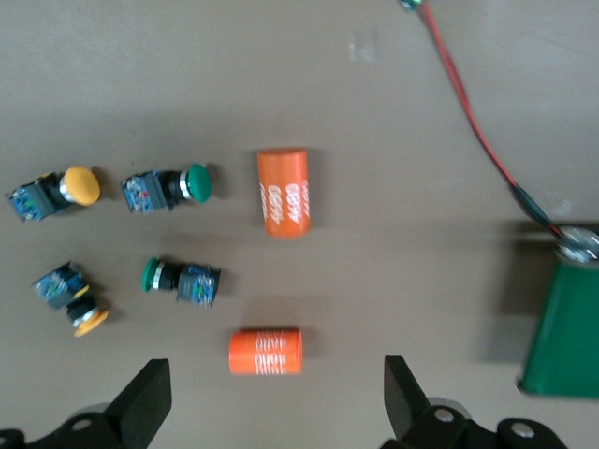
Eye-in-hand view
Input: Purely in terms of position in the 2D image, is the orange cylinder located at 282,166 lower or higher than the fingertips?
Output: higher
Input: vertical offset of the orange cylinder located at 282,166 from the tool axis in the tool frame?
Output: up 0.104 meters
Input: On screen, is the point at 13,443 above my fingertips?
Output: no
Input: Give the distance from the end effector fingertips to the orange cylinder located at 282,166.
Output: 0.203 meters
